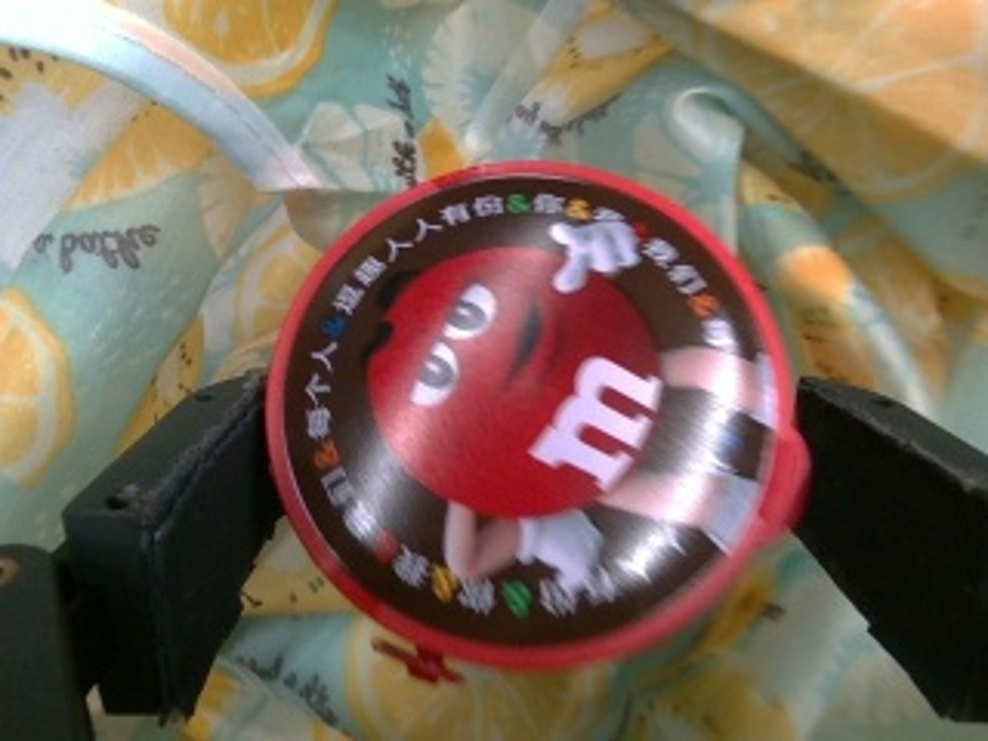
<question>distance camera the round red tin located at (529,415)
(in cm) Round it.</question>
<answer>8 centimetres.</answer>
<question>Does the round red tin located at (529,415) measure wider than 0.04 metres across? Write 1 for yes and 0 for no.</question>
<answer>1</answer>
